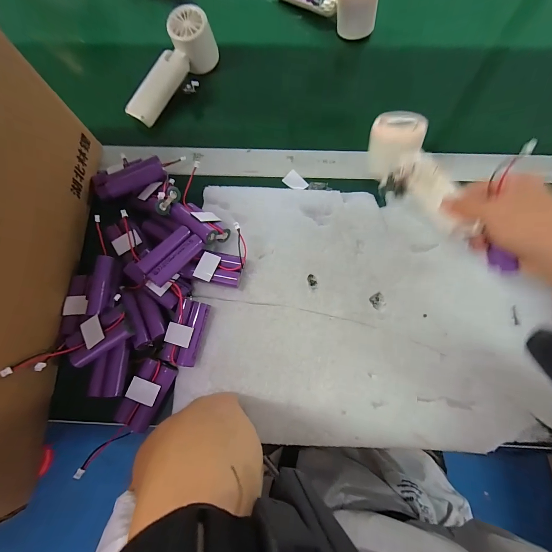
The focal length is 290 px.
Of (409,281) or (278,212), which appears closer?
(409,281)

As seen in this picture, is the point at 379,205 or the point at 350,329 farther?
the point at 379,205

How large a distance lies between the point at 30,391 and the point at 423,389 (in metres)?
0.376

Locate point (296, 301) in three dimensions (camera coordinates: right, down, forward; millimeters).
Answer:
(23, 29, 324)

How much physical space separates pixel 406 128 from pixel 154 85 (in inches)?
13.05

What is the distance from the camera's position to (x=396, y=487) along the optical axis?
0.363 m

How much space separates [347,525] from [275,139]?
0.554 m

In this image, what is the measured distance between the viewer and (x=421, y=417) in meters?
0.280

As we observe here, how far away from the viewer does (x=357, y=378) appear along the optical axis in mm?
295

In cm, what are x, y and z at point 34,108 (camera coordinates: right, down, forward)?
(-22.4, -15.6, 27.9)

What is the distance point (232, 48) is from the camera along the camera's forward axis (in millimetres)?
446

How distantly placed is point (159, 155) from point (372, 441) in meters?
0.408

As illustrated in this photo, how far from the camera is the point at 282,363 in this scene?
30.5 cm

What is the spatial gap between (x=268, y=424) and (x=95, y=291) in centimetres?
22.5

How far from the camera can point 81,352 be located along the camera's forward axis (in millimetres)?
293

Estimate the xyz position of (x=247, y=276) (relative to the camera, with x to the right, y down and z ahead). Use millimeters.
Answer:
(-32, 0, 334)

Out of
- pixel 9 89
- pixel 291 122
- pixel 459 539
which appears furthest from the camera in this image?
pixel 291 122

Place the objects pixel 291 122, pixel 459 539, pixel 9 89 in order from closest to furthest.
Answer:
pixel 9 89 → pixel 459 539 → pixel 291 122

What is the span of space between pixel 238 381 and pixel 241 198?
21.4cm

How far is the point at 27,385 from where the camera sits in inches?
10.56

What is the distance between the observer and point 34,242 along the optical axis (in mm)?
285

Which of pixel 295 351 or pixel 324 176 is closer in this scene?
pixel 295 351

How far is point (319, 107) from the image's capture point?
1.670ft
